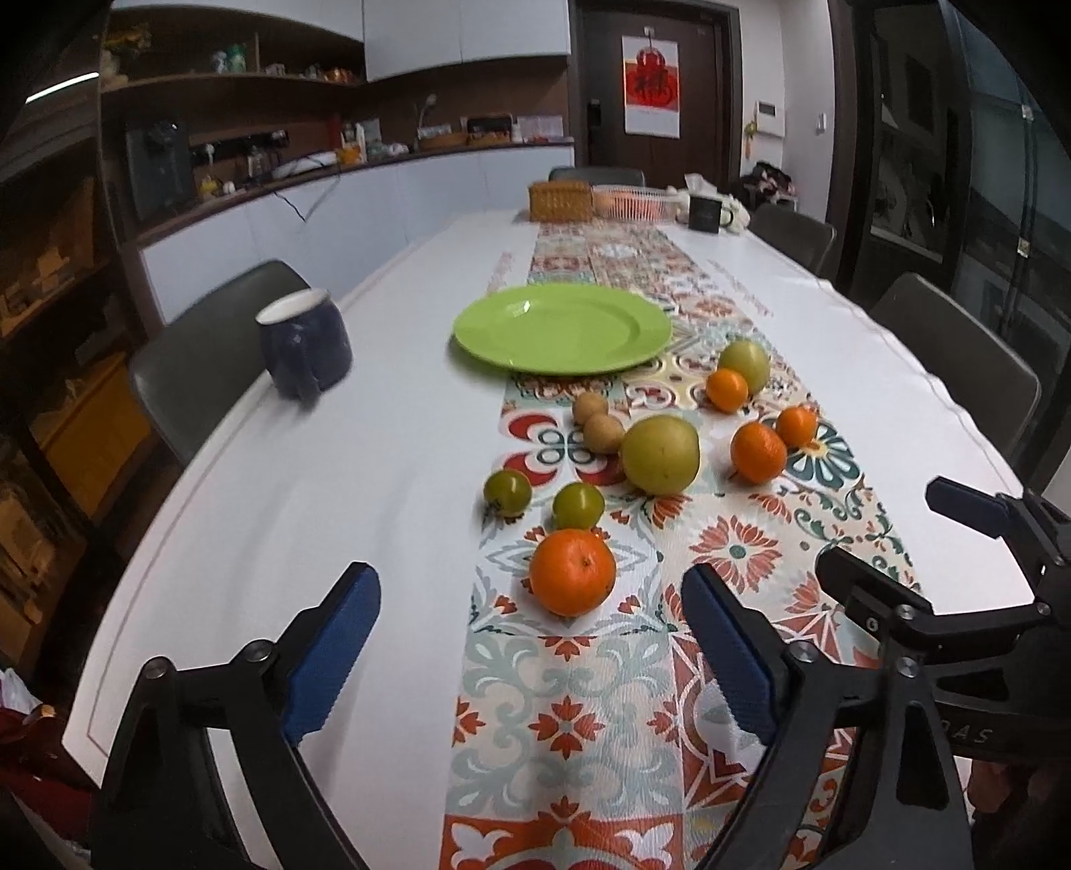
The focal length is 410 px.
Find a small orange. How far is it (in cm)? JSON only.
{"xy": [570, 569], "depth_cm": 17.8}
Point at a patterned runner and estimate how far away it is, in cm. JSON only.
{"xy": [600, 747], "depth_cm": 14.3}
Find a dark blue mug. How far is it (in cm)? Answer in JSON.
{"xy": [306, 351], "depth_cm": 32.9}
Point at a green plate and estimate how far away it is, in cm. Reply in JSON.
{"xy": [537, 327], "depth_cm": 42.5}
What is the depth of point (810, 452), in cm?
27.1
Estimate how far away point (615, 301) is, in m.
0.447
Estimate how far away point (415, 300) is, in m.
0.534
